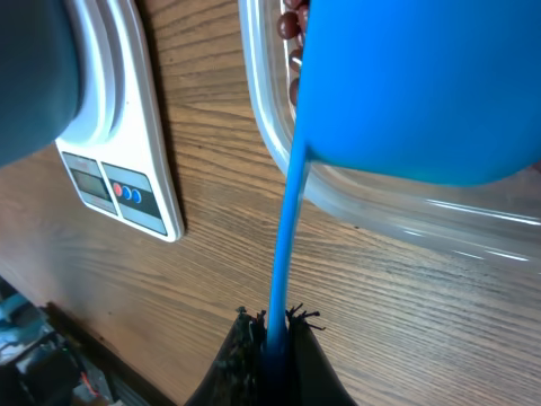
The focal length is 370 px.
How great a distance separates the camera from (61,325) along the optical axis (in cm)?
62.3

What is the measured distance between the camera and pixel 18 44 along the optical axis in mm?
187

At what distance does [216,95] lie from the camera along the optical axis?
225 millimetres

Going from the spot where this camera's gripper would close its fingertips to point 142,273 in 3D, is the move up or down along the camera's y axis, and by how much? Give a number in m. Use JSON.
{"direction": "down", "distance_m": 0.039}

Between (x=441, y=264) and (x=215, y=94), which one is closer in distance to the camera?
(x=441, y=264)

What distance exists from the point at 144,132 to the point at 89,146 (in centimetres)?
6.1

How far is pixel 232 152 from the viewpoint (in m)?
0.234

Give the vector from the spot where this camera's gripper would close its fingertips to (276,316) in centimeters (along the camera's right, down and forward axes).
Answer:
(-0.1, -1.0, -1.5)

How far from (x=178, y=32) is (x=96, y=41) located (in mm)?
48

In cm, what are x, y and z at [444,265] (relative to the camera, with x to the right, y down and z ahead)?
(8.2, 3.0, 17.0)

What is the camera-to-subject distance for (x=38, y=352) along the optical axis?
558 millimetres

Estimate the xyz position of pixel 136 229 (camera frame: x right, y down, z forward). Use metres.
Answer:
(-0.128, 0.025, 0.355)

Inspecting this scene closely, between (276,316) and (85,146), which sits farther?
(85,146)

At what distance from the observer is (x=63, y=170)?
0.418m

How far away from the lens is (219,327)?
32.2 centimetres

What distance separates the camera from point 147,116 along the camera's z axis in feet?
0.810

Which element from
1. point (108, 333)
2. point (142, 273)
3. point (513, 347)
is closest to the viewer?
point (513, 347)

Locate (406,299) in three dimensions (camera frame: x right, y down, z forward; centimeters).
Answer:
(7.2, 5.1, 19.0)

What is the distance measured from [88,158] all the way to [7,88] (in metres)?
0.133

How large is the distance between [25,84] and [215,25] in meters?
0.106

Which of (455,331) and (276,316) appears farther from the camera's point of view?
(455,331)

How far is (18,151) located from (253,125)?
144mm

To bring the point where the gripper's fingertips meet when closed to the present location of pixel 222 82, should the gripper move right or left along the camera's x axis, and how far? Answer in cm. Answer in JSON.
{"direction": "left", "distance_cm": 3.1}

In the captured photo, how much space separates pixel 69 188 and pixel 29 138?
224 mm

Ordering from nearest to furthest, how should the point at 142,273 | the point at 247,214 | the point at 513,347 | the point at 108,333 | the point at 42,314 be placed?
1. the point at 513,347
2. the point at 247,214
3. the point at 142,273
4. the point at 108,333
5. the point at 42,314

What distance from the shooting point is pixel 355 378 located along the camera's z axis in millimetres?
235

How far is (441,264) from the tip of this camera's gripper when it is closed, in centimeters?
10.9
